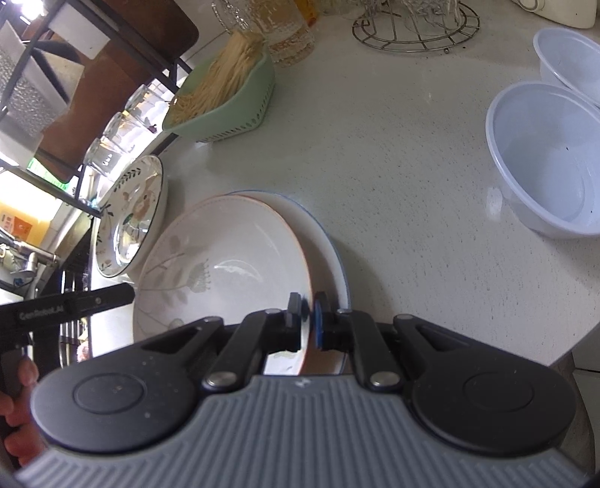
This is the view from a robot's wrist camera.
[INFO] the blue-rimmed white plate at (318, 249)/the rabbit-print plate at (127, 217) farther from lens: rabbit-print plate
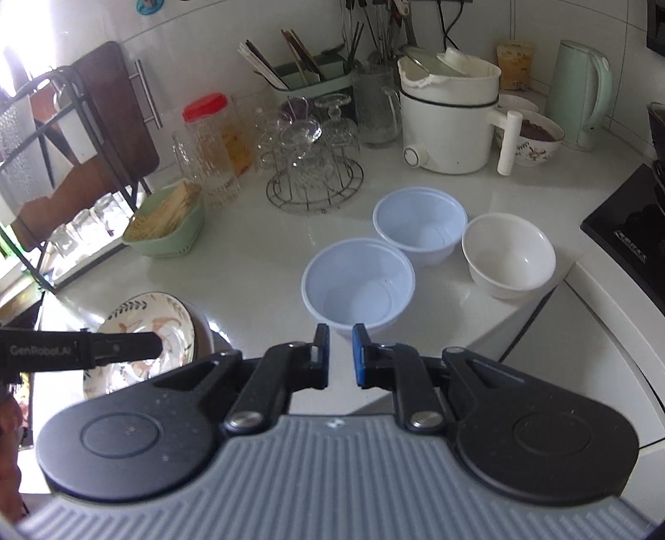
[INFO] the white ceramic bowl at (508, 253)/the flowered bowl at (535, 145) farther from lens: flowered bowl
